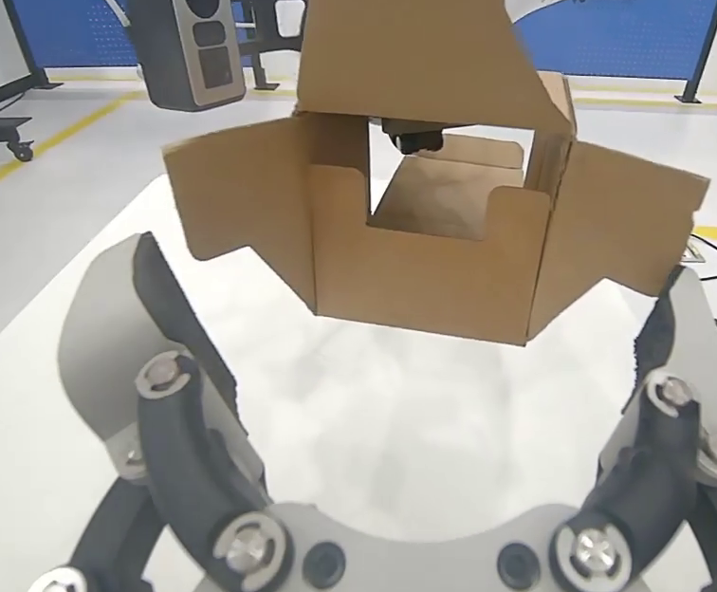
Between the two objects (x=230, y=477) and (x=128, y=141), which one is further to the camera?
(x=128, y=141)

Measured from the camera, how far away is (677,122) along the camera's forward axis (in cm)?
239.4

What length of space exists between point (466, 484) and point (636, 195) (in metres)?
0.261

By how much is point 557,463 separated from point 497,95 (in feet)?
0.996

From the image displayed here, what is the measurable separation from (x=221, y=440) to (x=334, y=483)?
0.263m

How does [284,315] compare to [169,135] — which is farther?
[169,135]

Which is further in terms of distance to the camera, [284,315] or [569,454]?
[284,315]

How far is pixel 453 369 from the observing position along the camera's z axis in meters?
0.394

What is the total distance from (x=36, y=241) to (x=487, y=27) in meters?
1.993

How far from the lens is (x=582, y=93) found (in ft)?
9.287

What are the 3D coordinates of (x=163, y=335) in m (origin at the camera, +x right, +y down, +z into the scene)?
(-0.036, 0.007, 0.091)

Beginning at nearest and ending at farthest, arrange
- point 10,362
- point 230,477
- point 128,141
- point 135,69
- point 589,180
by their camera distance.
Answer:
point 230,477 → point 589,180 → point 10,362 → point 128,141 → point 135,69

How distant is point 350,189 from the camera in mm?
140

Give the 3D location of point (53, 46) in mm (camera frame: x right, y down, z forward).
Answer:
(-2039, -1656, 3062)

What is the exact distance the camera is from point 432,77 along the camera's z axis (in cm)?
9.6

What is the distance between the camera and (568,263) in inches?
4.96

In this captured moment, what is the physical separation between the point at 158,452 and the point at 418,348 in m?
0.350

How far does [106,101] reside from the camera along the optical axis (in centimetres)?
294.6

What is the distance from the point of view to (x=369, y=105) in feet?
0.363

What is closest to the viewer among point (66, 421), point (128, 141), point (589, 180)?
point (589, 180)

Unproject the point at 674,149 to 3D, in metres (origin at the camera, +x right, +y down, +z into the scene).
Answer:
(1.663, -0.763, 2.099)

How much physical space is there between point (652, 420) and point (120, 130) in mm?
2934

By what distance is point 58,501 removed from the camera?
12.75 inches
